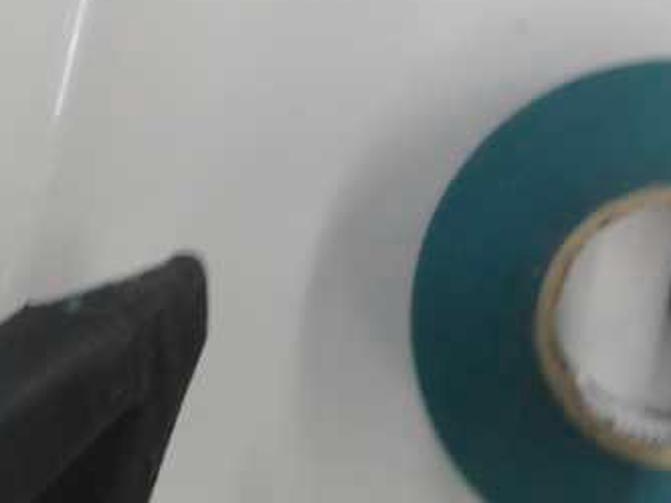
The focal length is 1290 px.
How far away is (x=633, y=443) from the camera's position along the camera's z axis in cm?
17.2

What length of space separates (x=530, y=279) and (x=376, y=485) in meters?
0.046

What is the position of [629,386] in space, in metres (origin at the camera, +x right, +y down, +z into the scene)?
(0.042, 0.019, 0.181)

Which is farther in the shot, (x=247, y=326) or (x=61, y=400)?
(x=247, y=326)

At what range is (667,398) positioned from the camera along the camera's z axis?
0.589 ft

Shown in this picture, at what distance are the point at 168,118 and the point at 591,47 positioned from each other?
0.066m

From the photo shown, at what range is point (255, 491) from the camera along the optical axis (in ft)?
0.669

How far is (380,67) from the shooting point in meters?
0.196

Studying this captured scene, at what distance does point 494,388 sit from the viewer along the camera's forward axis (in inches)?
6.94

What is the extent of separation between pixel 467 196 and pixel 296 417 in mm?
49

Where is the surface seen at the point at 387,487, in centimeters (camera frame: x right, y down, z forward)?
(0.8, 3.7, 20.1)

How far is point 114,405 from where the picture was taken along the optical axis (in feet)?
0.440

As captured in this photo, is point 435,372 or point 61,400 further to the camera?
point 435,372

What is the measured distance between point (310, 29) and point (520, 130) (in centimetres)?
4.1

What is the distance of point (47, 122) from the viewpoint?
0.202 m

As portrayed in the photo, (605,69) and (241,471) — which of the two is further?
(241,471)

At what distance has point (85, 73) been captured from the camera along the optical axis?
0.202 m

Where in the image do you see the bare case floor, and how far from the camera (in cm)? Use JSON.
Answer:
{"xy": [296, 3], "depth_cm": 19.7}

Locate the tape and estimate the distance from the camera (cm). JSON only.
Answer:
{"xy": [486, 308], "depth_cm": 17.6}
